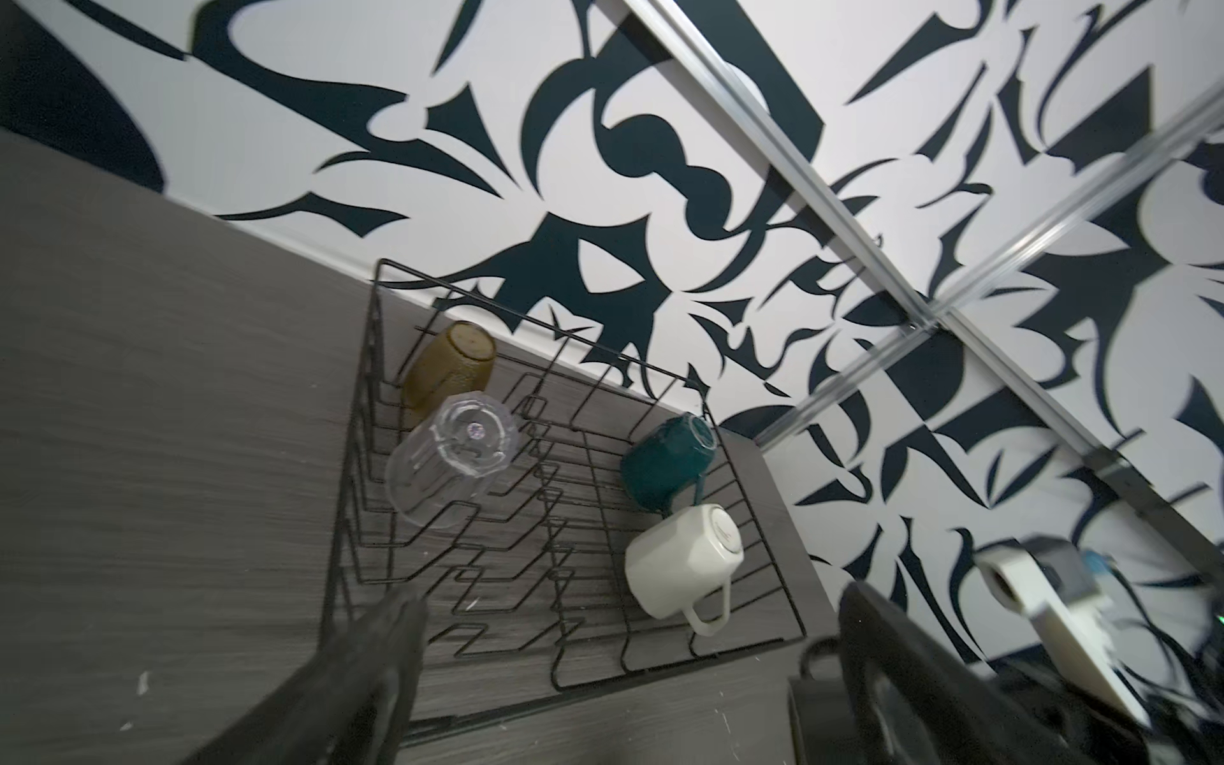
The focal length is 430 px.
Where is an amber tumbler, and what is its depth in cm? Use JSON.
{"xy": [452, 368], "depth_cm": 39.5}
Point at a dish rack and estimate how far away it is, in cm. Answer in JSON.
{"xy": [542, 635], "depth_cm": 35.8}
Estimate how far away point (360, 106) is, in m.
0.43
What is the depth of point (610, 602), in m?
0.46
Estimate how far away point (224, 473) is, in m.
0.31
